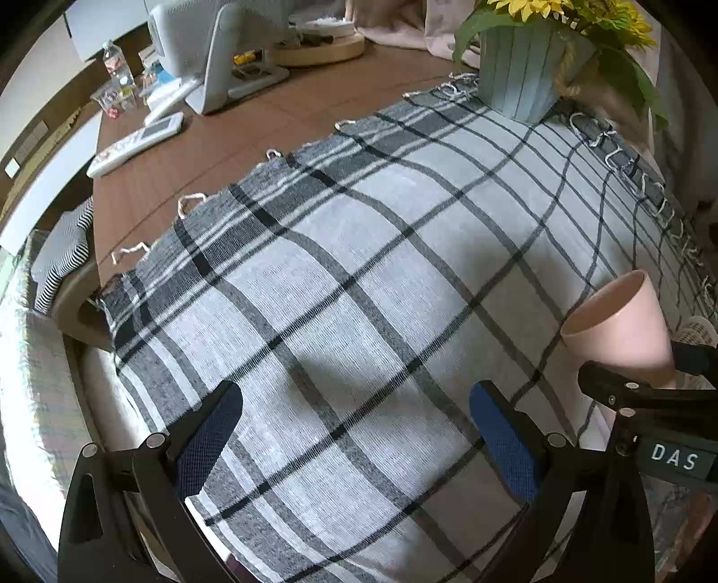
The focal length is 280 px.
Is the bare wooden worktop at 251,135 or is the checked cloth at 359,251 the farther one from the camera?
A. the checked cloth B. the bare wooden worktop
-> B
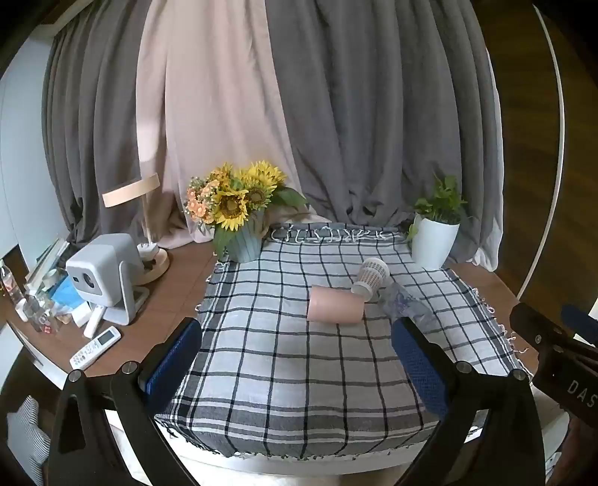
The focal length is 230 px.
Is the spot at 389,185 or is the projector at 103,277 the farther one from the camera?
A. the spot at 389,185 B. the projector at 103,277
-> A
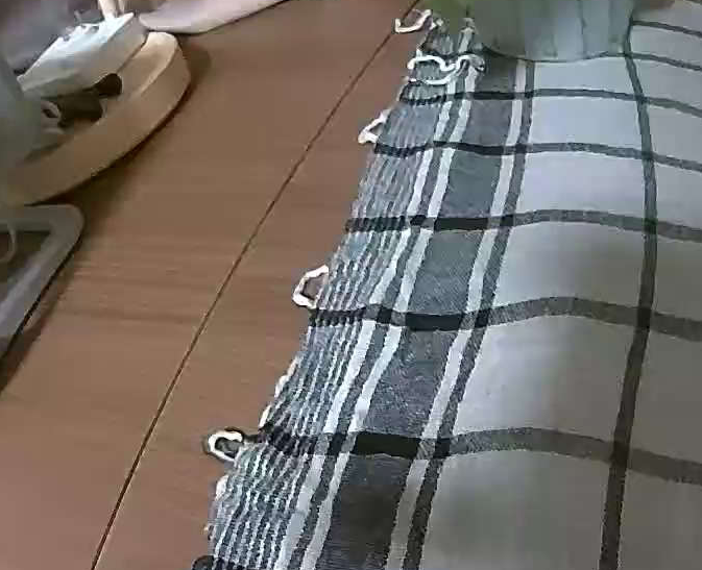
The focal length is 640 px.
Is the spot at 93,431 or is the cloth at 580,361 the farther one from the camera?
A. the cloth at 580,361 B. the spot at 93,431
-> B
